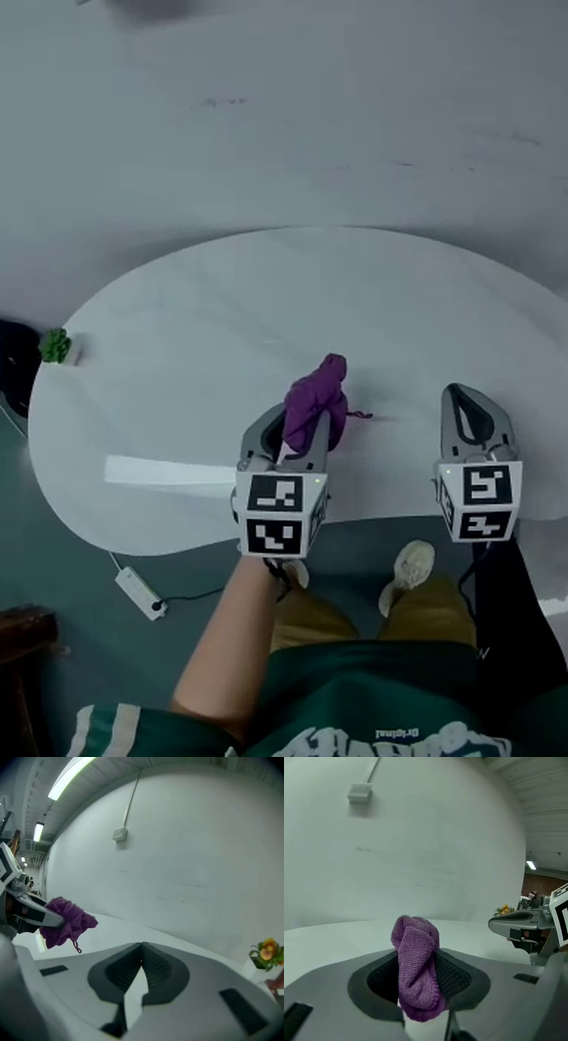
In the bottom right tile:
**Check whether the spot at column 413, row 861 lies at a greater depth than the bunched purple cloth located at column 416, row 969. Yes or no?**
yes

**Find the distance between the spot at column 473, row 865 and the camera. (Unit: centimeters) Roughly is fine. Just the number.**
60

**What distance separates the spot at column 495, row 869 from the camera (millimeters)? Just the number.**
727

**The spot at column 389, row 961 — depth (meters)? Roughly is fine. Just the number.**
0.07

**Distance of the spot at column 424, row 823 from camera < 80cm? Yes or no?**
yes

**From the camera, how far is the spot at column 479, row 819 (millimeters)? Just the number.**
539

